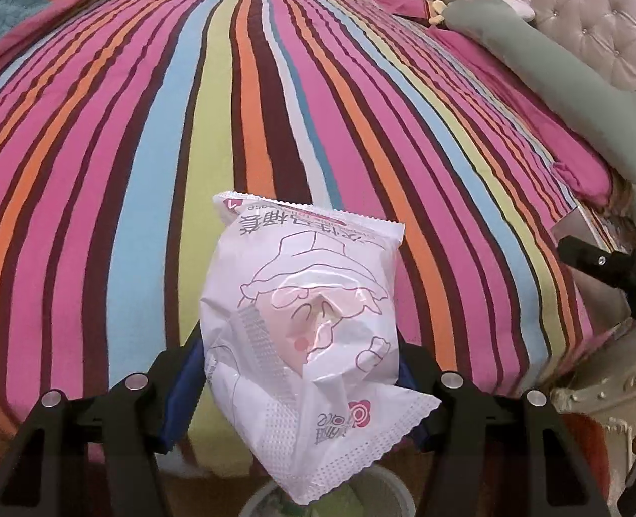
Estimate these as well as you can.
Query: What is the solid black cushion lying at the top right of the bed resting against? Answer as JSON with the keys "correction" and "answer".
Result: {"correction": "The long cushion at the top right is grey-green, not black.", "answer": "It lies by a pale, button-tufted headboard."}
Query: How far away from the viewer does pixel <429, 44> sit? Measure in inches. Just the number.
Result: 23.7
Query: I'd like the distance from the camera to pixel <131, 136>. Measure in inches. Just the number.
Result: 7.1
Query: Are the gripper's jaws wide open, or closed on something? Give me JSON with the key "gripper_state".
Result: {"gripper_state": "closed on something"}
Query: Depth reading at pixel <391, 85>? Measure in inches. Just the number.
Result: 13.2
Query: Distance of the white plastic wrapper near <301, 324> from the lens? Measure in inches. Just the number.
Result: 3.1
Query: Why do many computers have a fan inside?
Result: The fan moves air over hot parts to keep them from overheating.
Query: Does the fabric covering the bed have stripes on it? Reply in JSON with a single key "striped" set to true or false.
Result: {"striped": true}
